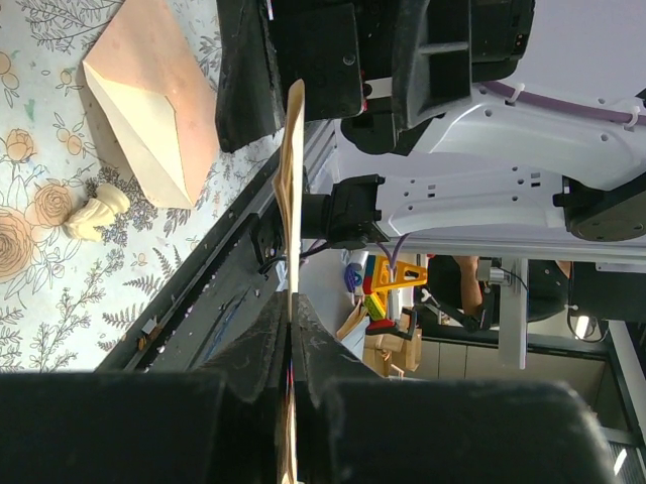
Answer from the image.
Point 464,401 — depth? Report lengths in cm. Just the number.
Answer:
3.3
How far from the camera would you say point 631,390 is? Report lengths in cm. Just the number.
Answer:
458.3
Can you see whether point 25,328 or point 172,303 is farther from the camera?
Answer:
point 172,303
Is point 565,164 in front of point 346,192, as seen from the camera? Yes or no?
Answer:
yes
